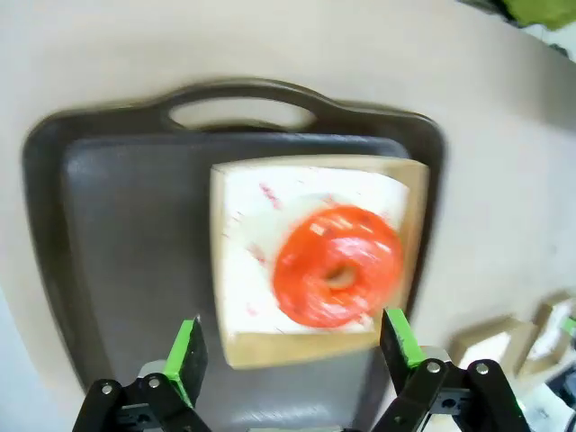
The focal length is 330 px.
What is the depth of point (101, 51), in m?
0.169
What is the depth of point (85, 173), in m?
0.191
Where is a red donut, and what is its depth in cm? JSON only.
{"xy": [338, 263], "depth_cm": 20.6}
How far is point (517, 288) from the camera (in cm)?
32.5
